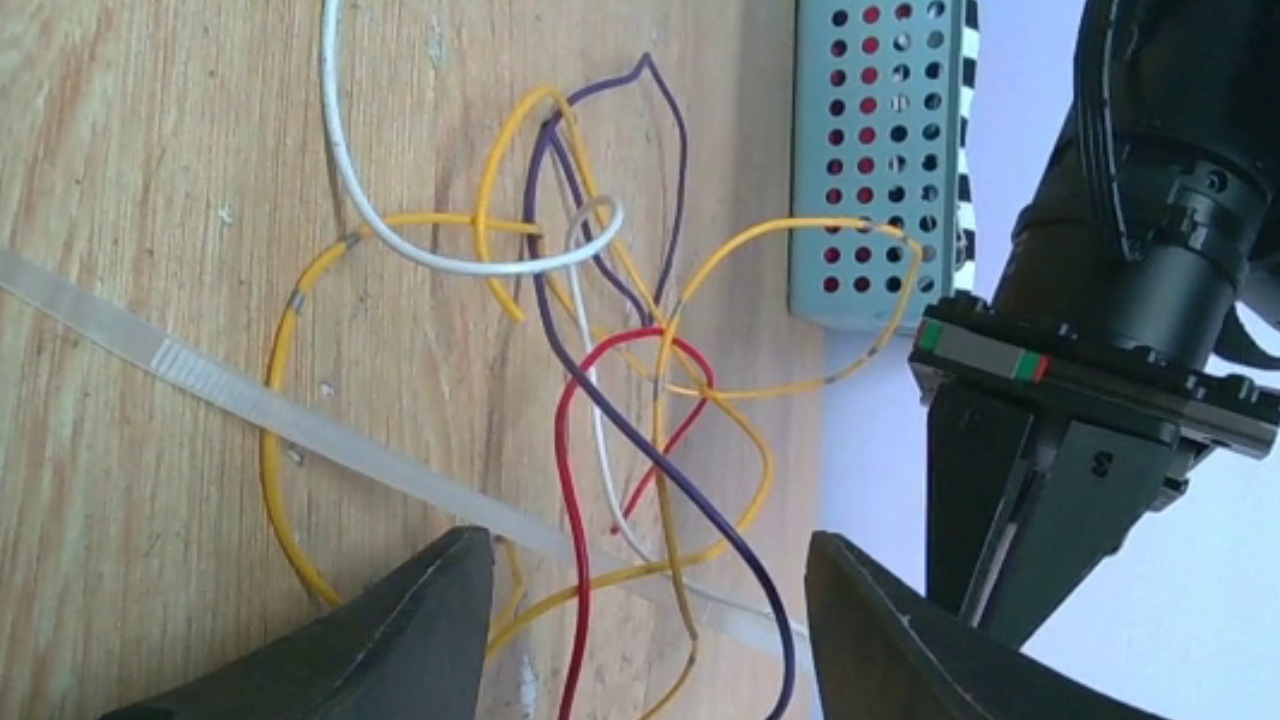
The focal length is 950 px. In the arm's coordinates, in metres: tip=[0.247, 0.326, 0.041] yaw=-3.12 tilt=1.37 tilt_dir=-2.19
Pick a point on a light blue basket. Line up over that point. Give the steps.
Light blue basket: at (887, 8)
Going straight down, the gripper lands at: (428, 548)
Gap right in the image ≈ 0.331 m
Gap up in the image ≈ 0.240 m
Image right, in the arm's axes = (cos(yaw), sin(yaw)) = (cos(-3.12), sin(-3.12)) = (-1.000, -0.022)
Image up, in the arm's axes = (-sin(yaw), cos(yaw)) = (0.022, -1.000)
Move = gap right × image right + gap up × image up = 0.331 × (-1.000, -0.022) + 0.240 × (0.022, -1.000) = (-0.326, -0.247) m
New position = tip + move = (0.247, 0.326) + (-0.326, -0.247) = (-0.079, 0.079) m
Distance to move = √((-0.326)² + (-0.247)²) = 0.409 m
Lined up already (within 0.02 m)? 0.409 ≥ 0.02, so no
